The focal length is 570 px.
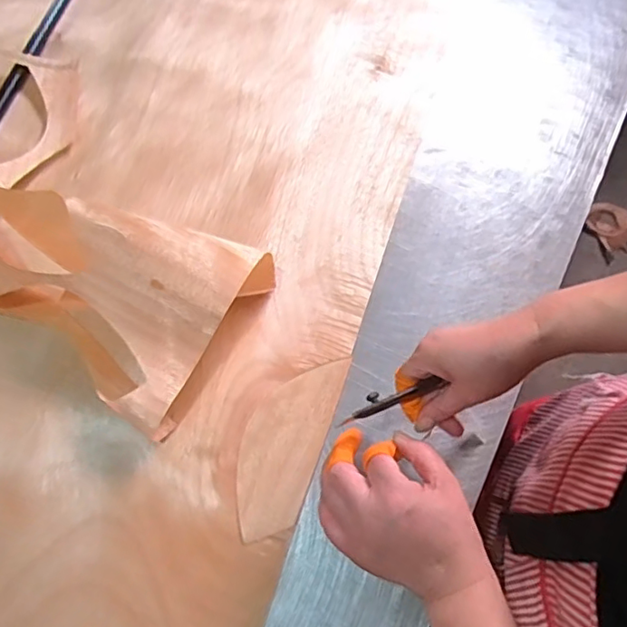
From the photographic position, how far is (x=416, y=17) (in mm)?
710

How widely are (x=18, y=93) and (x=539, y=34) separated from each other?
0.640 metres

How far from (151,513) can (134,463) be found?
0.149ft

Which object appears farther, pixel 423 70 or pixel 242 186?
pixel 423 70

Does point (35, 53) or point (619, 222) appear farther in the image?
point (619, 222)

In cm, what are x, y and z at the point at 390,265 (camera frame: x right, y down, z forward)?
(7.9, -4.9, 58.2)

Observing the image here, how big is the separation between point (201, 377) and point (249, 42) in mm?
417

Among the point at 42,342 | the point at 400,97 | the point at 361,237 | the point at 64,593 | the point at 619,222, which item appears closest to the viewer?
the point at 64,593

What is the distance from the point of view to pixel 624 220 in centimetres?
148.9

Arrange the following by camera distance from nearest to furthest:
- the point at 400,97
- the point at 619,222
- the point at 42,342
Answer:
the point at 42,342 < the point at 400,97 < the point at 619,222

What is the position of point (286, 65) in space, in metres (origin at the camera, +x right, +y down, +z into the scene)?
(-0.032, -0.295, 0.677)

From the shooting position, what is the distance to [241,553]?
1.559ft

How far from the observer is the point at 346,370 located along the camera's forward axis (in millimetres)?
540

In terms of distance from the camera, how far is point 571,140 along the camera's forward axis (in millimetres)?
669

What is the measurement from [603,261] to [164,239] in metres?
1.260

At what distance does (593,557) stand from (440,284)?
305mm

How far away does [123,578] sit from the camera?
46.2 centimetres

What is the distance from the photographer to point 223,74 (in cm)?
66.1

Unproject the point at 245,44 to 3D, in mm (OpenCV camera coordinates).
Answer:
(-82, -321, 678)

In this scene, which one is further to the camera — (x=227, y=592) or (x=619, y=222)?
(x=619, y=222)

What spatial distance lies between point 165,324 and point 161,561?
7.67 inches

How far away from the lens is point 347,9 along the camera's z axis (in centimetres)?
72.0

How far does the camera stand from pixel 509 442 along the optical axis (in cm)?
75.9
